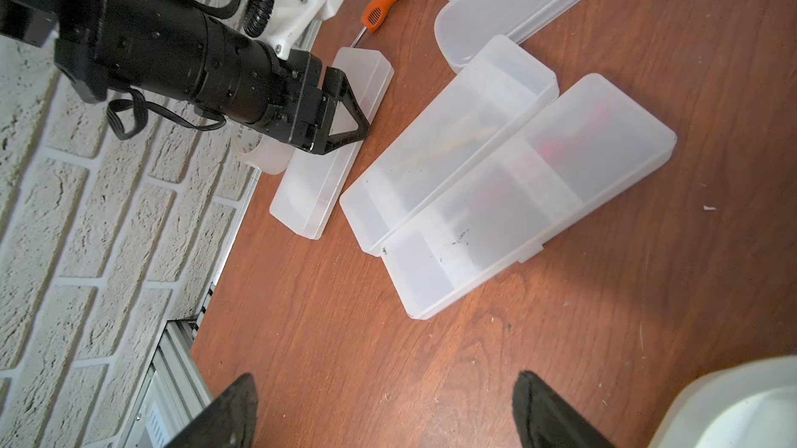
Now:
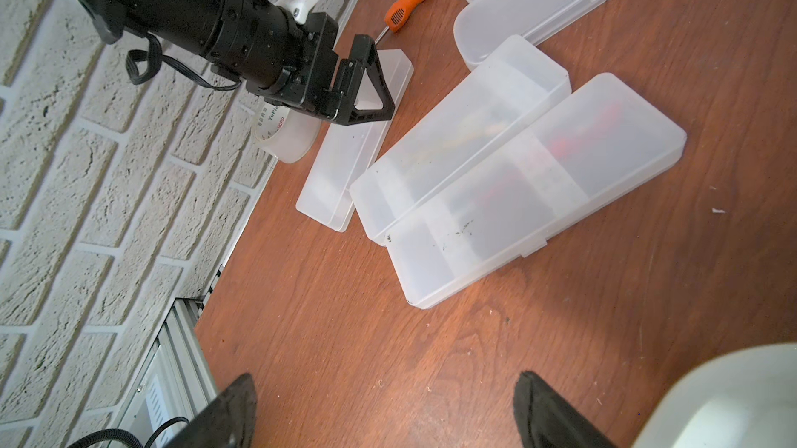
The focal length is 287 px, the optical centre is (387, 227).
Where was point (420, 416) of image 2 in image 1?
[429, 427]
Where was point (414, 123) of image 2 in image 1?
[401, 129]
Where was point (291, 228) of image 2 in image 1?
[282, 242]
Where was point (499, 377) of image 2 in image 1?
[505, 384]
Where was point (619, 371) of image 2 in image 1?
[623, 372]
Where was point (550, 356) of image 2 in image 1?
[554, 361]
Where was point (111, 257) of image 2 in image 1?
[94, 288]
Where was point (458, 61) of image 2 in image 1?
[441, 62]
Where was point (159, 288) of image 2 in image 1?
[149, 313]
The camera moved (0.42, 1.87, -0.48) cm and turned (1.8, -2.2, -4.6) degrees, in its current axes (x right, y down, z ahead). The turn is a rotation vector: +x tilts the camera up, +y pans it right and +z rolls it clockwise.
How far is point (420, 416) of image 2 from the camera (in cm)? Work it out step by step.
Match in image 1: (429, 427)
Lens distortion: small, but non-square pixels can throw off triangulation
Depth by eye: about 22.7 cm
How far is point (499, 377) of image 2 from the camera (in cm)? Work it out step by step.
Match in image 1: (505, 384)
Lens distortion: small, but non-square pixels can throw off triangulation
Depth by eye: about 20.3 cm
